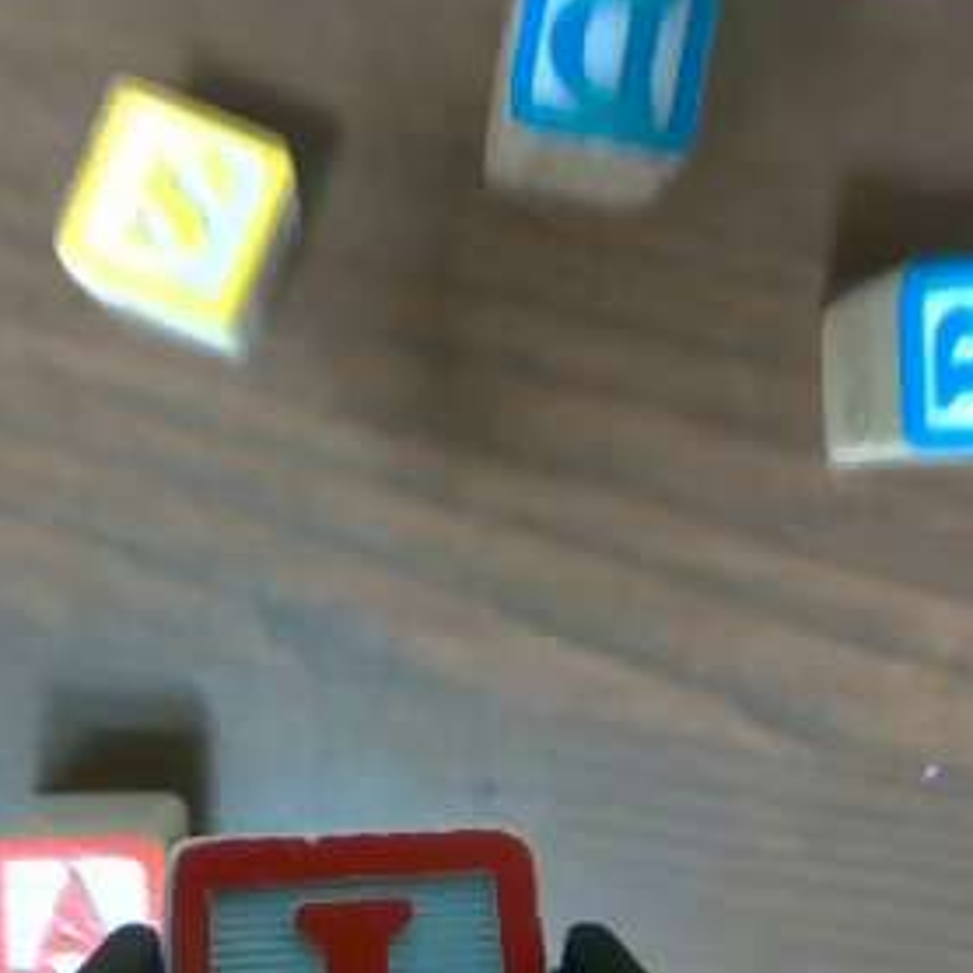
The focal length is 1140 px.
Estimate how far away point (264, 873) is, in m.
0.088
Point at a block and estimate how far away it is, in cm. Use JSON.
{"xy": [180, 215], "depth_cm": 17.6}
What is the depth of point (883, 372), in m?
0.184
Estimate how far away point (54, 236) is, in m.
0.205
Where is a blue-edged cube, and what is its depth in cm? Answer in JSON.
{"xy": [957, 334], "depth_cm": 17.7}
